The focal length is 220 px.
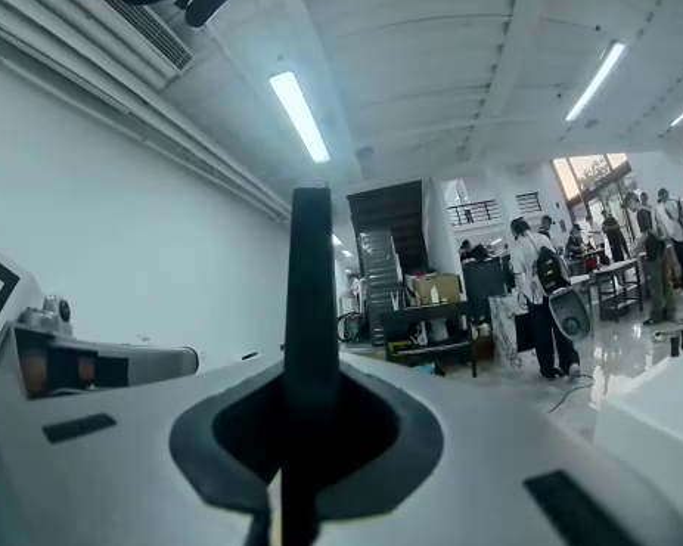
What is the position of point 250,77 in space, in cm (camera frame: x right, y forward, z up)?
(-67.2, 123.1, 150.4)

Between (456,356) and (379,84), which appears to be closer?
(379,84)

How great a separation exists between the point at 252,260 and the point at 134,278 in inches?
69.04

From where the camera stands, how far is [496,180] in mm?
2745

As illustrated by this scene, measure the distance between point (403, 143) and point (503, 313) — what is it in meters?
2.354

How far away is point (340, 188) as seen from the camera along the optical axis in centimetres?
313.0

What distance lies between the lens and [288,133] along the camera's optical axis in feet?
6.588

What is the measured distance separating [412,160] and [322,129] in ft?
4.914

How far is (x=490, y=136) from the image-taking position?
8.041 ft

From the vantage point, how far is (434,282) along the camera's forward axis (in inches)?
110.82

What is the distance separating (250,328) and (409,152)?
3150 mm

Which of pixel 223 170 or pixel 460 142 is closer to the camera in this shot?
pixel 223 170

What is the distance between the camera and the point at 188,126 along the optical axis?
4.194ft

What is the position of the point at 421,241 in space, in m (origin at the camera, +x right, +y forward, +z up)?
(1.614, 4.394, 0.614)

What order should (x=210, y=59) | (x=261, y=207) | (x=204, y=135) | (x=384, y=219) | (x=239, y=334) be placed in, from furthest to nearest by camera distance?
1. (x=384, y=219)
2. (x=261, y=207)
3. (x=239, y=334)
4. (x=204, y=135)
5. (x=210, y=59)

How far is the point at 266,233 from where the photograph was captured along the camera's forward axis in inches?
135.65

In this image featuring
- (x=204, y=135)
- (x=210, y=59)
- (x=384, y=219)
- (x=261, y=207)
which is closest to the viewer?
(x=210, y=59)

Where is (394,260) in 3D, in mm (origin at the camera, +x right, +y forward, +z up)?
(768, 3203, 173)

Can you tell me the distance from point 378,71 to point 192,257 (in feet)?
7.920

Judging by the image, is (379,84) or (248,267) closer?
(379,84)

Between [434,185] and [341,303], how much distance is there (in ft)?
17.822

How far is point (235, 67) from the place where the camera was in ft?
3.773

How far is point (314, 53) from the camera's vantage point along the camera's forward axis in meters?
1.088
